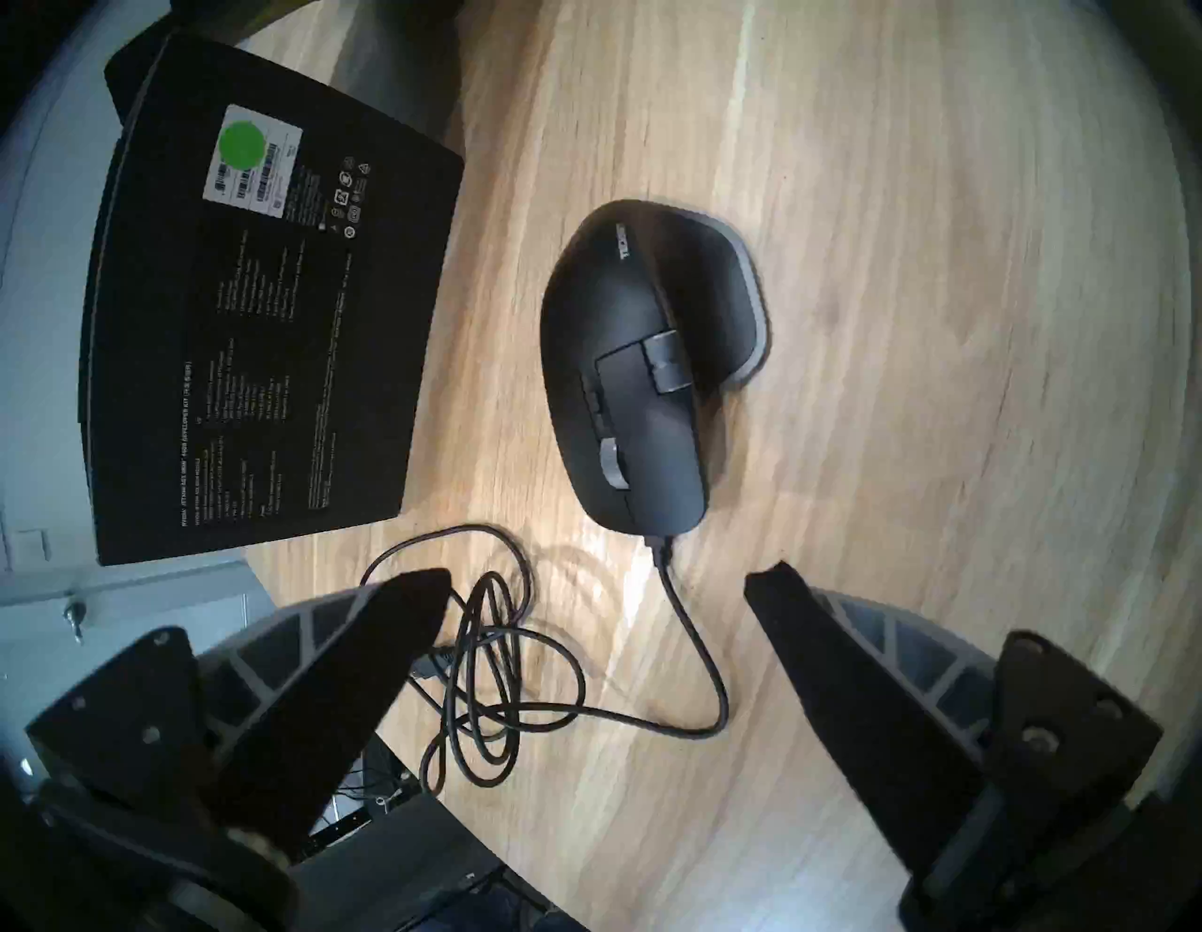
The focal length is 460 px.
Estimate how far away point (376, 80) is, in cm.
27.8
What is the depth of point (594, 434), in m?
0.15
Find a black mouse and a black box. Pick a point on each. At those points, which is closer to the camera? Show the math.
Black mouse: at (653, 308), depth: about 13.1 cm
Black box: at (273, 224), depth: about 16.5 cm
Compare the depths: 13.1 < 16.5
Closer: black mouse
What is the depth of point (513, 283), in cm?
21.5
